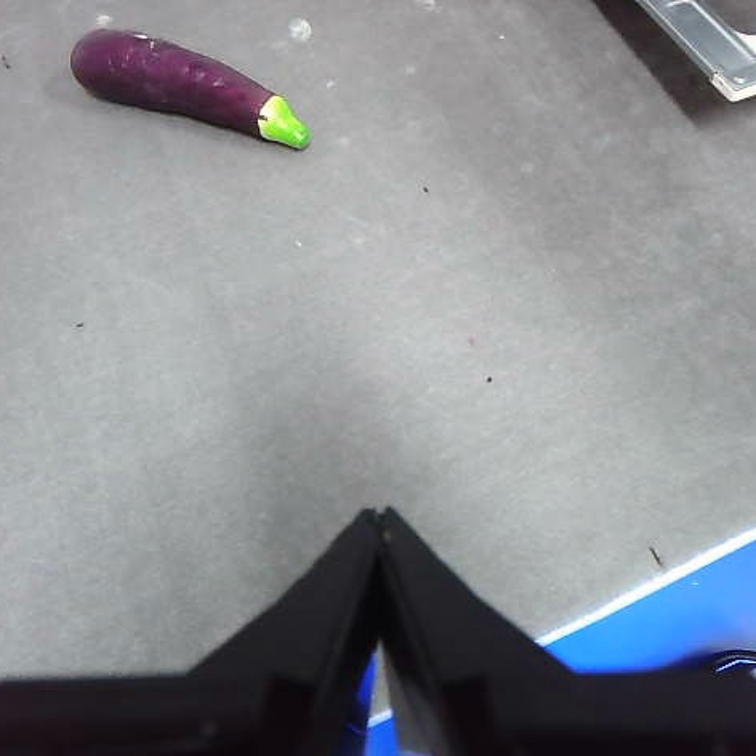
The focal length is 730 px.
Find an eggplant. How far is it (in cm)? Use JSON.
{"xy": [188, 85], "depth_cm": 44.9}
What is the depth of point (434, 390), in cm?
37.6
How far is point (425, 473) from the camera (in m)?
0.356
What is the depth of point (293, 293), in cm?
41.0
